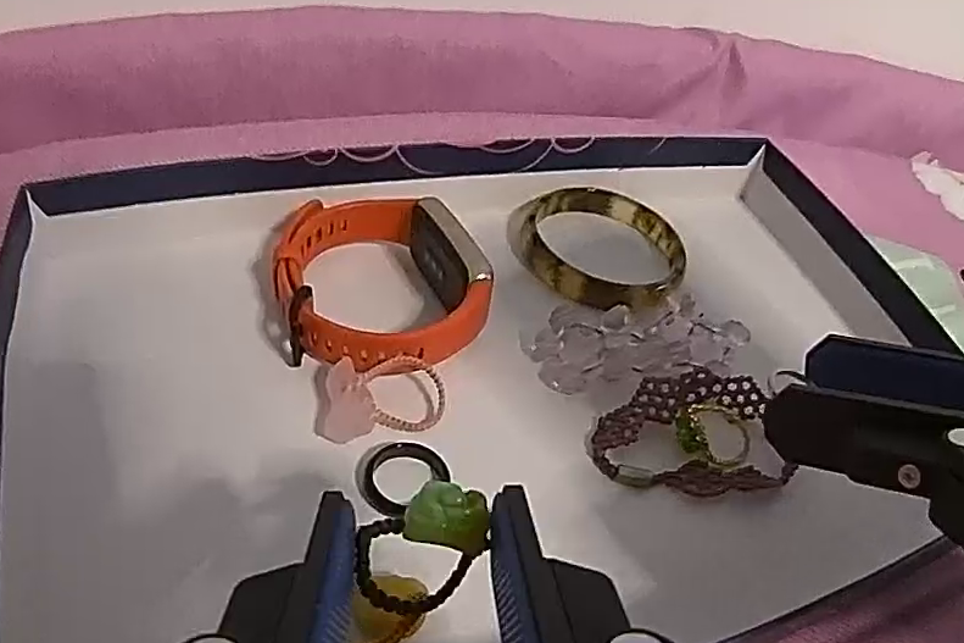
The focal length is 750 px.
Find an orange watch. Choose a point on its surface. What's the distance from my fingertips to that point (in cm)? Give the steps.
Where the fingertips would meet: at (416, 517), depth ≈ 13.1 cm
Orange watch: at (427, 226), depth ≈ 23.5 cm
Forward = object depth − fingertip depth = 23.5 − 13.1 = 10.4 cm
Right of the fingertips ≈ 0.3 cm
Down from the fingertips ≈ -6.5 cm
Distance = √(forward² + right² + down²) = √(10.4² + 0.3² + (-6.5)²) = 12.3 cm
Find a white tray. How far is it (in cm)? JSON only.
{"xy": [143, 452], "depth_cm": 18.5}
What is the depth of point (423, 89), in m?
0.322
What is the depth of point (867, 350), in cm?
15.9
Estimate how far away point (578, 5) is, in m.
0.337
